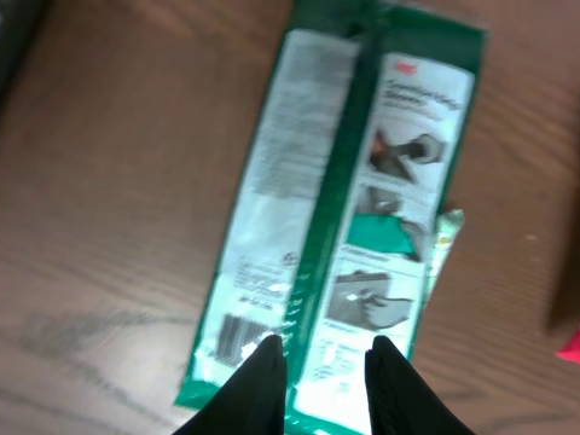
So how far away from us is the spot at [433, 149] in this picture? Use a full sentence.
The z-distance from the camera to the spot at [433, 149] is 24.8 cm.
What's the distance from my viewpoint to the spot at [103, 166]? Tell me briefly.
The depth of the spot at [103, 166] is 26.5 cm.
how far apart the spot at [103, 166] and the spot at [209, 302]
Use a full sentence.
The direct distance between the spot at [103, 166] and the spot at [209, 302] works out to 11.2 cm.
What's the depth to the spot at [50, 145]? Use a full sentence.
Looking through the camera, the spot at [50, 145] is about 26.2 cm away.
